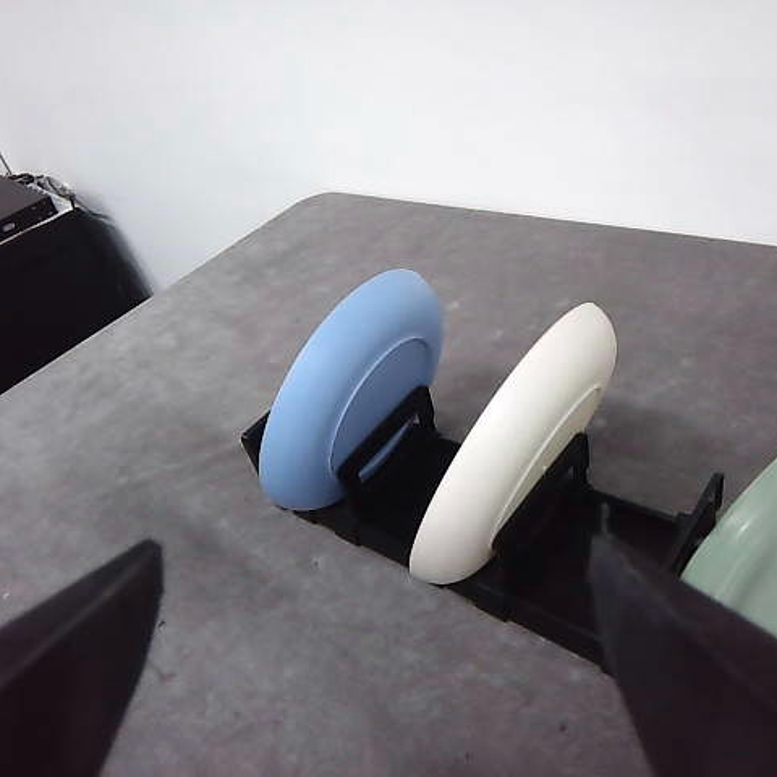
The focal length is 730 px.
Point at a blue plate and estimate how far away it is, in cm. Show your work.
Location: (373, 348)
Edges: (265, 493), (428, 285)
Size in pixels = √((428 − 265)² + (493 − 285)²) = 264 px
Real size ≈ 18.5 cm
Distance = focal length × real size / size in pixels = 730 × 18.5 / 264 = 51.2 cm
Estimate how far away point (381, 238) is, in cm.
96.6
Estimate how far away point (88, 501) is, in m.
0.694
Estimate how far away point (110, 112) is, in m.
1.463
